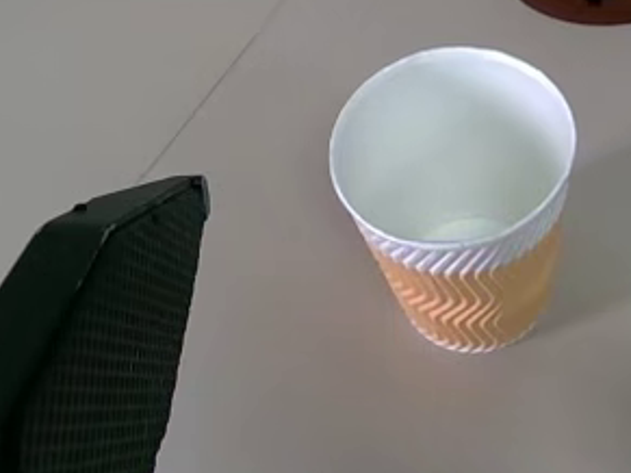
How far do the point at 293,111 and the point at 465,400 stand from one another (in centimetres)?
15.1

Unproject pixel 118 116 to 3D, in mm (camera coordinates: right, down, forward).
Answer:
(-90, -56, 399)

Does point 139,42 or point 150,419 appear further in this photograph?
point 139,42

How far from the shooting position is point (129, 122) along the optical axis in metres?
0.396

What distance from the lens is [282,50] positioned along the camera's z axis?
0.396 m

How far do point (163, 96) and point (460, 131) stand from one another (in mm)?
172

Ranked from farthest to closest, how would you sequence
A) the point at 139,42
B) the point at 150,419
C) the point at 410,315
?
the point at 139,42 → the point at 410,315 → the point at 150,419

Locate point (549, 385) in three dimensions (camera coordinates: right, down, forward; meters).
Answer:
(0.079, 0.050, 0.288)

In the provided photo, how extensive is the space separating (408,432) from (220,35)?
0.710ft

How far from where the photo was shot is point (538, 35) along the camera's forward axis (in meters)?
0.362

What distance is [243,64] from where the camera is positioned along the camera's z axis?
0.398 meters

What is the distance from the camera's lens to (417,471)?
0.284 meters

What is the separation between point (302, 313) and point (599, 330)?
0.350ft

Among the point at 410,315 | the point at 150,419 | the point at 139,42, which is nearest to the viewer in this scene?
the point at 150,419

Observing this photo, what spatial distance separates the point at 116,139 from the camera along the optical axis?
0.392 meters

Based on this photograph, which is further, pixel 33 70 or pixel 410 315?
pixel 33 70

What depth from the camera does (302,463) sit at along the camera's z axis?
0.961ft

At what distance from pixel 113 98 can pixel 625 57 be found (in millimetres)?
233

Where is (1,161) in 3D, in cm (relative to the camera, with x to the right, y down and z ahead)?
(-14.2, -3.5, 40.2)

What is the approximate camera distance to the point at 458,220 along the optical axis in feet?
1.031

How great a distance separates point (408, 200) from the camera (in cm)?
29.3

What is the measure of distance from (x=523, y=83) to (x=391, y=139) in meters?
0.046
